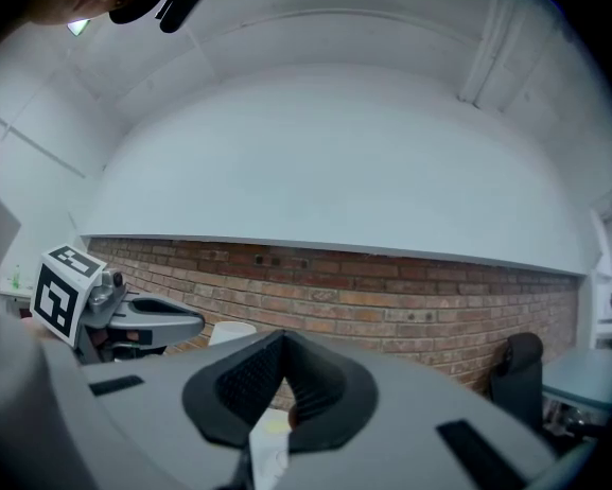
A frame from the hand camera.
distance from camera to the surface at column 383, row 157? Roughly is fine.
About 442mm.
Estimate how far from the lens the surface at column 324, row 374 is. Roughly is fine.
About 66mm.
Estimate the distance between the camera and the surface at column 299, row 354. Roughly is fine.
About 84mm.
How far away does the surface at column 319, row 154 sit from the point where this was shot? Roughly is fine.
About 453mm.
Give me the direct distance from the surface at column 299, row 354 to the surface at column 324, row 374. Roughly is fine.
About 22mm.
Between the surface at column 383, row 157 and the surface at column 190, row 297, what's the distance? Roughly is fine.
About 786mm.
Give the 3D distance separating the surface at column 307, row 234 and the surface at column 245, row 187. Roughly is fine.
About 233mm.
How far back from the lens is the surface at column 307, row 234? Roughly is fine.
About 415mm.
